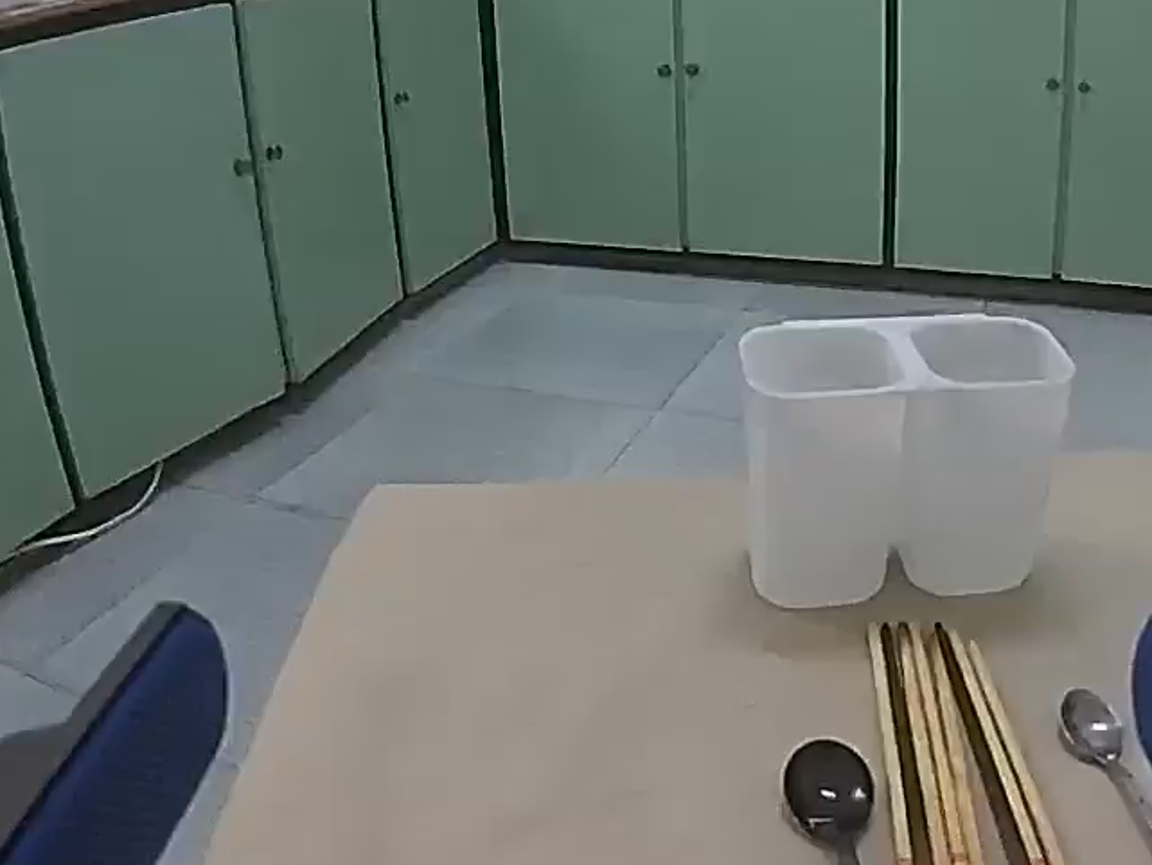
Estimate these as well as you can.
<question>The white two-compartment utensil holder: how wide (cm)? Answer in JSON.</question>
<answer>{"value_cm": 14.3}</answer>
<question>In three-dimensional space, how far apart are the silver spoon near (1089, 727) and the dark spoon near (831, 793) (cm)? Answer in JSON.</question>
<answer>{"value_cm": 11.8}</answer>
